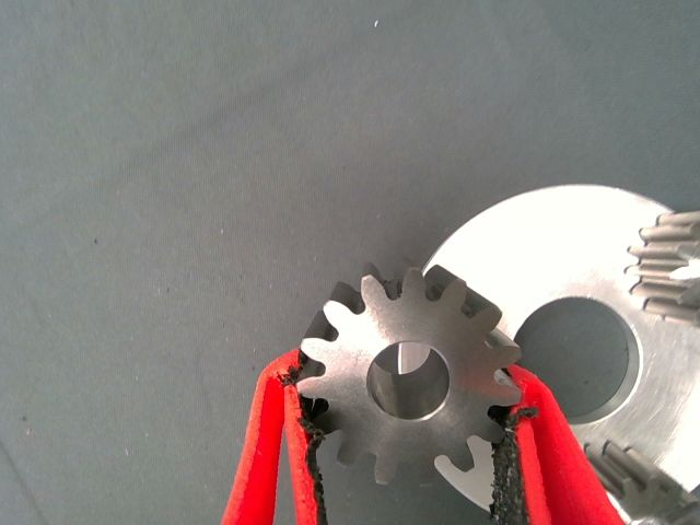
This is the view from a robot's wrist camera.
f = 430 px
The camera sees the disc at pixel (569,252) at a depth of 16.5 centimeters.
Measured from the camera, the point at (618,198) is 16.3 centimeters away.
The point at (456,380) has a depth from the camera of 7.7 centimeters.
